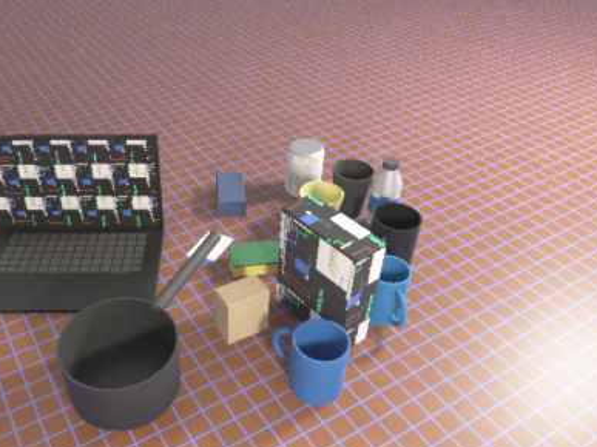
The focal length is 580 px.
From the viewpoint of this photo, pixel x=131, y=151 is 1015 millimetres away.
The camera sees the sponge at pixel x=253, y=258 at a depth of 1038 millimetres.
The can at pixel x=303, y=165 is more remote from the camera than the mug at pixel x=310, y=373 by 395 millimetres.
